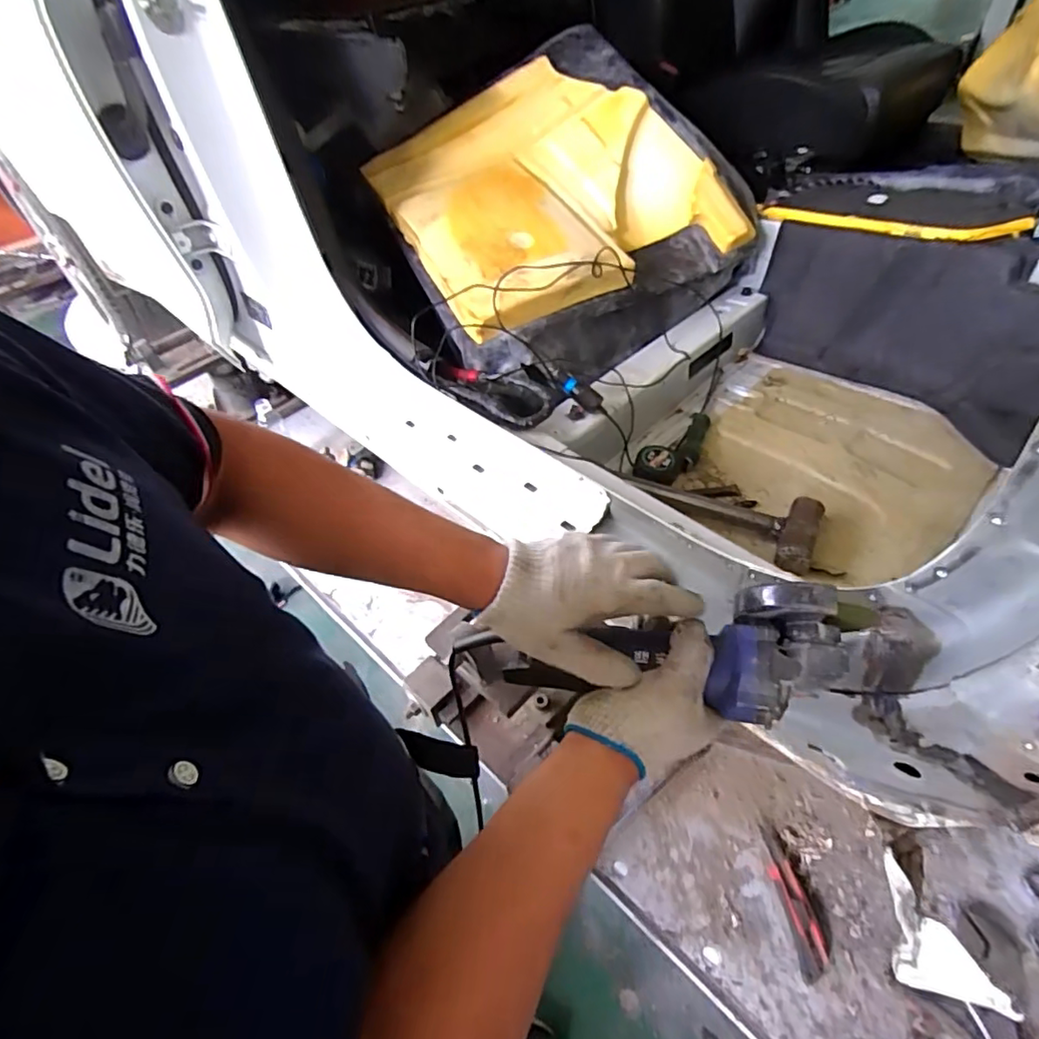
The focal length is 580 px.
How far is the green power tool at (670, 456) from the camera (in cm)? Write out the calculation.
Edge pixels: (633, 474), (710, 424)
Real size across the line of sight ≈ 14.1 cm
Size in pixels = √((710 - 633)² + (474 - 424)²) = 92 px
Depth = focal length × real size / size in pixels = 580 × 14.1 / 92 = 88.9 cm
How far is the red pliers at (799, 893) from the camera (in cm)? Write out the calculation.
Edge pixels: (766, 821), (818, 980)
Real size across the line of sight ≈ 22.5 cm
Size in pixels = √((818 - 766)² + (980 - 821)²) = 167 px
Depth = focal length × real size / size in pixels = 580 × 22.5 / 167 = 78.1 cm
